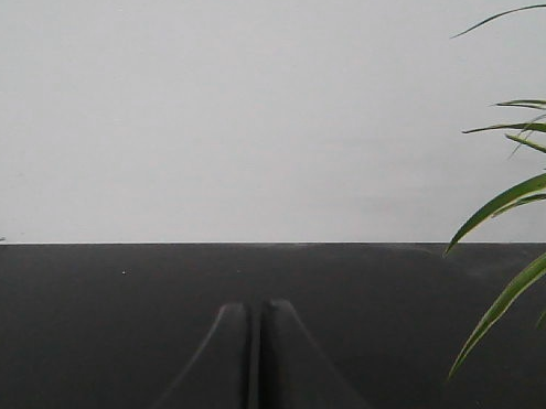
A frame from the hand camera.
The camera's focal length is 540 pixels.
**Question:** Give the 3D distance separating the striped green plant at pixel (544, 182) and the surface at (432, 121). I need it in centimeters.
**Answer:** 36.3 centimeters

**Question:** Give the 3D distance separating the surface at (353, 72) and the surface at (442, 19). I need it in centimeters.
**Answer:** 14.5 centimeters

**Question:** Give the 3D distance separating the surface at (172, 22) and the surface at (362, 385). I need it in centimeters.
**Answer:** 55.6 centimeters

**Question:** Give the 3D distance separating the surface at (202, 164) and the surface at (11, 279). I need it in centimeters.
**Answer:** 31.2 centimeters

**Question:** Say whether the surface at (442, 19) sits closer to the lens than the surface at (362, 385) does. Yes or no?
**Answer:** no

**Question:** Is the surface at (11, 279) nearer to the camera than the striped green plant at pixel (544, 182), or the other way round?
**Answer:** the striped green plant at pixel (544, 182)

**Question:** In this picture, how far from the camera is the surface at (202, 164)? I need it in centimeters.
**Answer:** 83.3 centimeters

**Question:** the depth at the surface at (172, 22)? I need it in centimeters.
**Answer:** 77.3 centimeters

